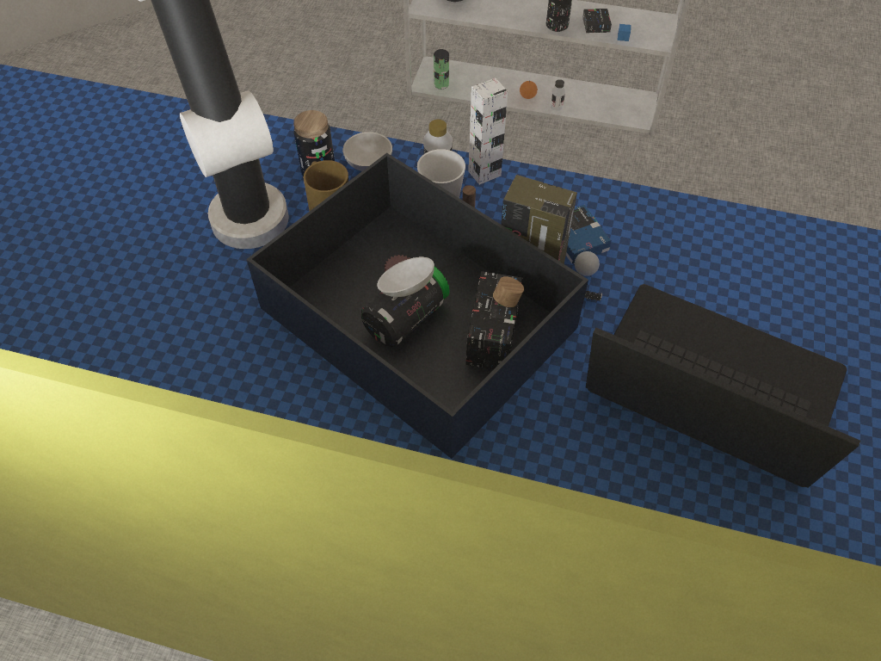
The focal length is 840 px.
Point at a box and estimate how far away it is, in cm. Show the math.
Position in the image: (490, 325)
Edge pixels: (471, 317), (515, 324)
Size in the image = sqrt((515 - 471)^2 + (324 - 317)^2) = 45 px
Real size: about 6.4 cm
Depth = focal length * real size / size in the image = 840 * 6.4 / 45 = 119.5 cm
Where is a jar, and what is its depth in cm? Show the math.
Position in the image: (403, 311)
Edge pixels: (371, 333), (441, 273)
Size in the image = sqrt((441 - 371)^2 + (333 - 273)^2) = 92 px
Real size: about 14.0 cm
Depth = focal length * real size / size in the image = 840 * 14.0 / 92 = 127.8 cm
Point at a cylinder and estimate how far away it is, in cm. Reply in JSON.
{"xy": [508, 292], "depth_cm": 121.0}
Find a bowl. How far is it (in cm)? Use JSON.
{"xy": [366, 149], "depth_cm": 153.5}
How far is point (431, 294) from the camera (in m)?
1.270
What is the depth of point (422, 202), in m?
1.381
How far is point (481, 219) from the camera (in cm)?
129.5
